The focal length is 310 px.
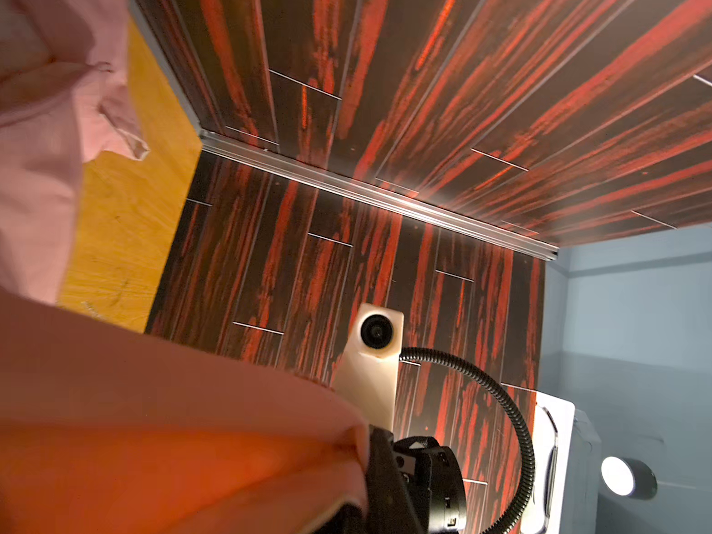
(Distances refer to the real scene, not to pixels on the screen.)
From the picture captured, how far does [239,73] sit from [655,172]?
640mm

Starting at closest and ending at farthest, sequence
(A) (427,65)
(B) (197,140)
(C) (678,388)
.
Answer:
1. (A) (427,65)
2. (B) (197,140)
3. (C) (678,388)

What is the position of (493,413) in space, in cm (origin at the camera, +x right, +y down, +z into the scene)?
(34.4, 34.3, 75.6)

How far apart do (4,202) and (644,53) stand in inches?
21.29

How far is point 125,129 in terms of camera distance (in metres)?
0.36

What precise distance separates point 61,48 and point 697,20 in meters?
0.54

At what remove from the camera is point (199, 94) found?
568mm

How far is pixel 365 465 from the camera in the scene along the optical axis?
77mm

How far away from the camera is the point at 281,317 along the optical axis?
69.9cm

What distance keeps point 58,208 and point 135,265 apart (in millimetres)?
311

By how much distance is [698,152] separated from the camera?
394 millimetres

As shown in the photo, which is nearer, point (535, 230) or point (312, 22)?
point (312, 22)

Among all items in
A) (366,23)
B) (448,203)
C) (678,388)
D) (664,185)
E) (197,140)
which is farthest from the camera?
(678,388)

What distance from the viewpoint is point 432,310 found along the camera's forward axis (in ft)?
2.52

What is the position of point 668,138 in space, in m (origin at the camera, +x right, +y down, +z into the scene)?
(0.396, -0.153, 0.386)

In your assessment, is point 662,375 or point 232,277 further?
point 662,375

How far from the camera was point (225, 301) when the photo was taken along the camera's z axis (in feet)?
2.23

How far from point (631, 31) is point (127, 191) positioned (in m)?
0.61

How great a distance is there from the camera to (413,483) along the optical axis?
0.600 ft

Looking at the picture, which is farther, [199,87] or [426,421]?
[426,421]

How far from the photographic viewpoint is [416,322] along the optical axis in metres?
0.76

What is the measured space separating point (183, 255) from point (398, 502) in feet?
2.38

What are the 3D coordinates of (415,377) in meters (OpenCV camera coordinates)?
(0.144, 0.251, 0.736)
